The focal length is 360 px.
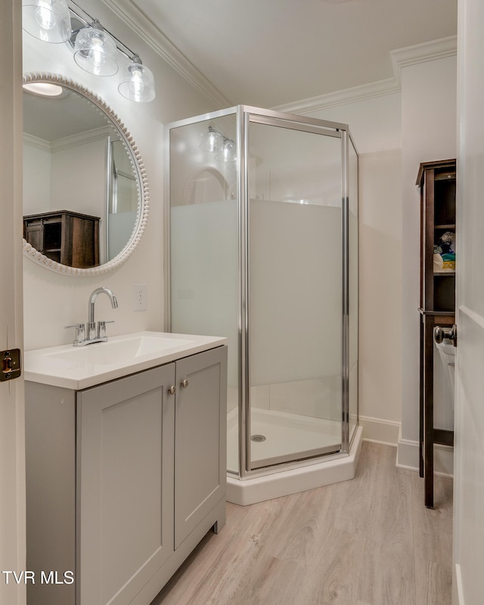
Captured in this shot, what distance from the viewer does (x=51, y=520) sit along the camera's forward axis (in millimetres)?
989

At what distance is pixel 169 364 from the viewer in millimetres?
1285

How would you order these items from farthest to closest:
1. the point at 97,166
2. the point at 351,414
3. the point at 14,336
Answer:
the point at 351,414 > the point at 97,166 > the point at 14,336

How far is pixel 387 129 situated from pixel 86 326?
2370 millimetres

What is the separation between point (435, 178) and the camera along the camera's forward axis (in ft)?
6.10

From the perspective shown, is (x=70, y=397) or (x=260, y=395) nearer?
(x=70, y=397)

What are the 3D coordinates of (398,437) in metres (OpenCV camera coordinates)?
(1.05, 0.90, 2.40)

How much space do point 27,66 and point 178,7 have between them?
0.92 metres

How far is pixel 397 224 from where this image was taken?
2.50m

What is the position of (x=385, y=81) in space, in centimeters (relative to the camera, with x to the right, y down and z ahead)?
(99, -153, 247)

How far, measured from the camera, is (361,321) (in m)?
2.63

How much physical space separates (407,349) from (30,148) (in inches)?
87.9

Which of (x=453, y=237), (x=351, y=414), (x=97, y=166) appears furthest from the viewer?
(x=351, y=414)

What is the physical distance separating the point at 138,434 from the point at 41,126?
4.08 feet

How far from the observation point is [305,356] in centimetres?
208

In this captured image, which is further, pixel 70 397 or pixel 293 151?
pixel 293 151

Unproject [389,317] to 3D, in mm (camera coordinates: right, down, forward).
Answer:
(1046, 104, 2531)

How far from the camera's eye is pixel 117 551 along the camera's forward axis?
3.51 feet

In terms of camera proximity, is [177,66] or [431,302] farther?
[177,66]

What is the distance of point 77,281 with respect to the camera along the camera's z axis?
1592mm

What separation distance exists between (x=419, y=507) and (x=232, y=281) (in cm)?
150

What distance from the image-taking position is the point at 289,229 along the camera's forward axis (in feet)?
6.56

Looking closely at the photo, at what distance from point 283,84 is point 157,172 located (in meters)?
1.19
